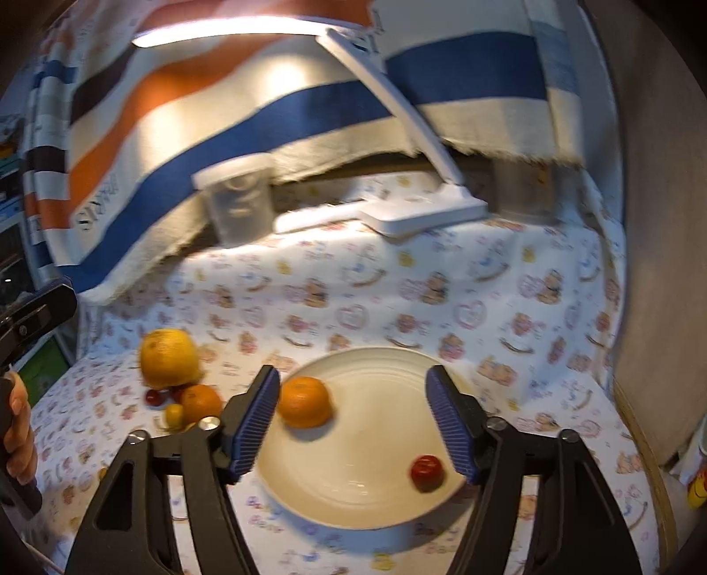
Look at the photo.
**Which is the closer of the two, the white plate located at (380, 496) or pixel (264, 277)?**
The white plate located at (380, 496), it seems.

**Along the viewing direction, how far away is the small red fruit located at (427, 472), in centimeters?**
Maybe 15.6 centimeters.

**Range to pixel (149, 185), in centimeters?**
The camera is 24.9 centimeters from pixel (149, 185).

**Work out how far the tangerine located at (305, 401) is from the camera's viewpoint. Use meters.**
It's 0.215 meters away.

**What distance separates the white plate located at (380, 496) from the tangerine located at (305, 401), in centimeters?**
Just about 10.0 centimeters.

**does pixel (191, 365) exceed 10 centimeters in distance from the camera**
yes

